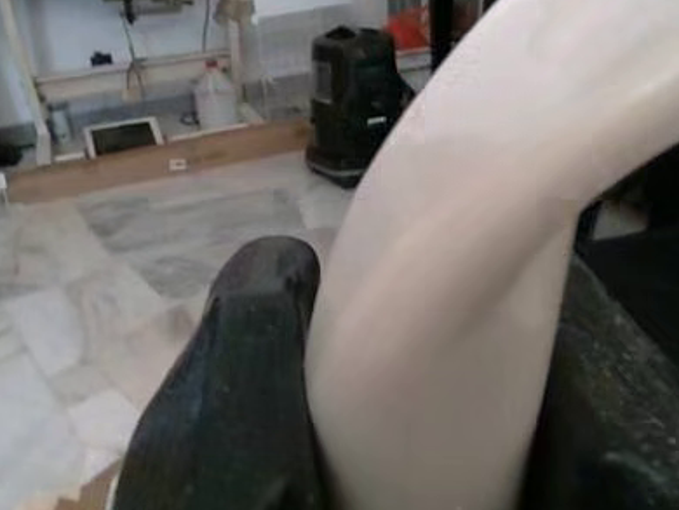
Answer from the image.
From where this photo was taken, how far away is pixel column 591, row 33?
0.08 meters from the camera.

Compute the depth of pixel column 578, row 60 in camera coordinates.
It's about 0.09 meters away.

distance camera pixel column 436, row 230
Its depth is about 0.09 meters.

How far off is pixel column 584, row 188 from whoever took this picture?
Around 0.09 meters.

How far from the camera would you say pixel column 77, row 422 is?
Maybe 1.26 meters.

